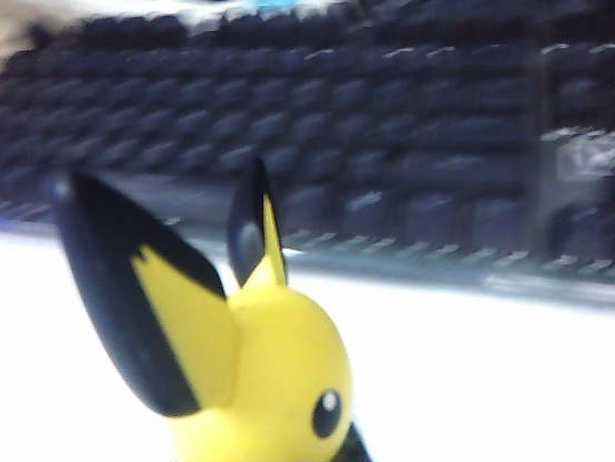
I need to know which of the spot at (56,29) and the spot at (5,356) is farther from the camera.
the spot at (56,29)
Range to the spot at (290,200)?
roughly 19.8 cm
How far back from the lens is the spot at (152,452)?
roughly 19.0 cm
From the camera's viewpoint, is the spot at (539,58) closer in than the spot at (230,362)?
nope
distance camera the spot at (406,281)
roughly 20.9 cm
